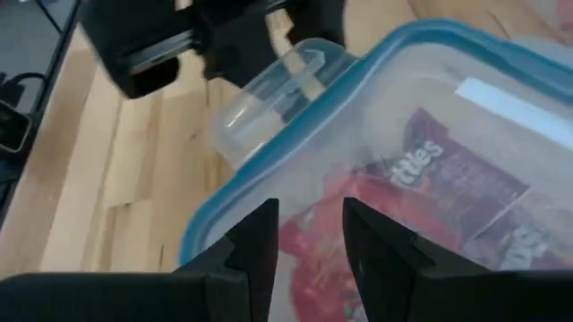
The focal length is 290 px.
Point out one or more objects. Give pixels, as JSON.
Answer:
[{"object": "candy", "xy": [430, 193]}]

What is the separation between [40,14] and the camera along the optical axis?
1.356 ft

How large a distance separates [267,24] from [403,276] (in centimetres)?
13.5

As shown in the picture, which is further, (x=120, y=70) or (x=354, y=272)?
(x=120, y=70)

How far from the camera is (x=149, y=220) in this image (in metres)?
0.21

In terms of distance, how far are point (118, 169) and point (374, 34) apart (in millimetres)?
253

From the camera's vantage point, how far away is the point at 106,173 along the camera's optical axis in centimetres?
24.6

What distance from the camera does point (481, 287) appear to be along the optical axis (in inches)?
1.64

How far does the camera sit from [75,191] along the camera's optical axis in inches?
9.58

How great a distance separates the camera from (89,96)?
0.990 ft

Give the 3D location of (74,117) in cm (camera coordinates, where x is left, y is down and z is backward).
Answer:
(21.0, -4.5, -29.0)

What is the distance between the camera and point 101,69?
32.1 cm

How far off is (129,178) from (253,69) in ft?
0.49

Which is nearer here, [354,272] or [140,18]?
[354,272]

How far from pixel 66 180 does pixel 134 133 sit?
7.0 centimetres

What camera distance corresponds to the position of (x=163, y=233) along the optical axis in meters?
0.21

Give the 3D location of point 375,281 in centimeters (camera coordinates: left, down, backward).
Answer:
(-2.4, 3.1, -7.7)

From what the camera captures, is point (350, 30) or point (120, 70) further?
point (350, 30)
